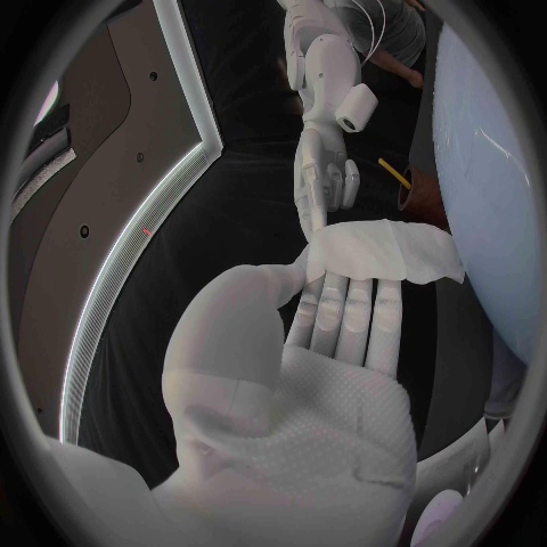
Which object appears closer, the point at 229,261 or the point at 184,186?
the point at 229,261

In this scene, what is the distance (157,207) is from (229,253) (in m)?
0.872

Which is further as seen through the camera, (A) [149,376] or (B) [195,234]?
(B) [195,234]

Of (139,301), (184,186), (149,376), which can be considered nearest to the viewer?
(149,376)

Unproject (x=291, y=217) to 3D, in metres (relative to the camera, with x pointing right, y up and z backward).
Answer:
(0.077, 0.232, -0.763)

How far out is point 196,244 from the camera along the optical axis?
2.923ft

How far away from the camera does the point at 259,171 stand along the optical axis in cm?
101.3

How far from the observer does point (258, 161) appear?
3.531ft

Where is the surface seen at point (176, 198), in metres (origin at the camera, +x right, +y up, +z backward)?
(-0.882, 0.538, -1.158)

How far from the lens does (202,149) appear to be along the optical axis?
1.178m

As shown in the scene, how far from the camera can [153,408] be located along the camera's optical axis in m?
0.532

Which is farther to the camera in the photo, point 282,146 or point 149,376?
point 282,146

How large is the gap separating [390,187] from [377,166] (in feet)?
0.506

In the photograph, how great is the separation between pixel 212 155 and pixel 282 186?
90.9 centimetres

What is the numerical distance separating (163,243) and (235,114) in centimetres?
103.8

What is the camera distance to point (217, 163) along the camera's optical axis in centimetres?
127.8

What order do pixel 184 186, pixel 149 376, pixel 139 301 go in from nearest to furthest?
1. pixel 149 376
2. pixel 139 301
3. pixel 184 186

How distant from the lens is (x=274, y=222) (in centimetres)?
77.9

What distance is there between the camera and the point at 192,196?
116.0 centimetres

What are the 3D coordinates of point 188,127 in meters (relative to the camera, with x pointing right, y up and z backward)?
(-0.748, 1.016, -0.989)

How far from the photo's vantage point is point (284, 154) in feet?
3.349

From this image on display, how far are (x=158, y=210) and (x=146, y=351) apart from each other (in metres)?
0.912

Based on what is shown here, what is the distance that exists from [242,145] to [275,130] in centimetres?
39.3
